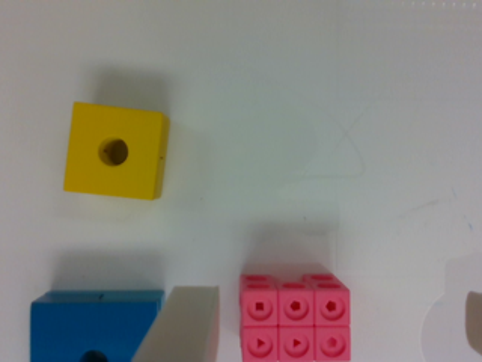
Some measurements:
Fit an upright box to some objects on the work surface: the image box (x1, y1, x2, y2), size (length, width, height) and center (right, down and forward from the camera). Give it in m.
pink linking cube block: [303, 275, 351, 326], [0.021, 0.020, 0.039], [0.047, 0.065, 0.261] m
pink linking cube block: [239, 275, 279, 327], [0.021, 0.019, 0.040], [0.009, 0.065, 0.260] m
yellow cube block: [65, 103, 169, 199], [0.051, 0.048, 0.028], [-0.068, -0.016, 0.265] m

